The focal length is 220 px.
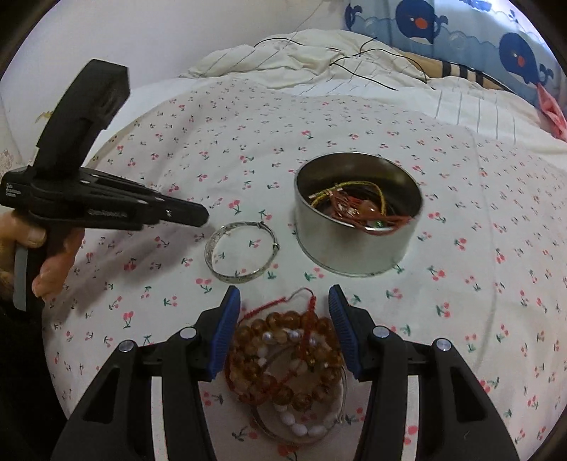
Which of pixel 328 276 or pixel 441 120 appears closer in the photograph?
pixel 328 276

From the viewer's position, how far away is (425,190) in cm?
19.7

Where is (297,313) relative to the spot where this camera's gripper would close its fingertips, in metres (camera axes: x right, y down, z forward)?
(0.008, 0.014, 0.010)

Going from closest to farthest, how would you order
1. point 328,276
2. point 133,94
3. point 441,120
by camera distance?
1. point 328,276
2. point 441,120
3. point 133,94

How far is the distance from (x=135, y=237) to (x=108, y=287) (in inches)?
2.83

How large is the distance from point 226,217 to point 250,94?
439mm

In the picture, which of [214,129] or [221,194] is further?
[214,129]

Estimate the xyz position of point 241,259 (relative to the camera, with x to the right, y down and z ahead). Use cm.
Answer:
(-3.5, 1.8, 17.6)

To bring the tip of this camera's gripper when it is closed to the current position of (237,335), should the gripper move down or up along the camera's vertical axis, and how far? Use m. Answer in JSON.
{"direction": "down", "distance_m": 0.028}

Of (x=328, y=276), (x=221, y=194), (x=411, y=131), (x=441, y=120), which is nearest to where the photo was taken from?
(x=328, y=276)

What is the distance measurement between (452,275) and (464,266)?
0.015 meters

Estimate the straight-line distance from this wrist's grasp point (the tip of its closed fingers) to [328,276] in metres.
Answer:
0.039

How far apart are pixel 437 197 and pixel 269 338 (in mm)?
207

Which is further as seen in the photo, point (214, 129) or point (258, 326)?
point (214, 129)

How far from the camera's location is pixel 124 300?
6.02 inches

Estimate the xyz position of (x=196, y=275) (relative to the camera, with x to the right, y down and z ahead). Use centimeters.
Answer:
(-7.5, 3.2, 17.3)

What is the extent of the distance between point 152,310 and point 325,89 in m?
0.627

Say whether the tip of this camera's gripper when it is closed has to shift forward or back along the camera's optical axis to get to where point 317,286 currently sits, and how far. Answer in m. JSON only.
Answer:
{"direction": "forward", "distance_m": 0.019}

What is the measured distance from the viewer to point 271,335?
12.9 cm

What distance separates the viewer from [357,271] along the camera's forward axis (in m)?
0.146

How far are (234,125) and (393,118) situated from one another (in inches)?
11.09

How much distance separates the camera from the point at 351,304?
135mm

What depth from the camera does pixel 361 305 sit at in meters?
0.132

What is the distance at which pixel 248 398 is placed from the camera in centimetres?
9.5

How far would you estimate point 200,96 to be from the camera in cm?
37.1

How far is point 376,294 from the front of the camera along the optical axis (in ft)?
0.447

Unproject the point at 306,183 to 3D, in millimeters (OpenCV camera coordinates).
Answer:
(17, -43, 169)
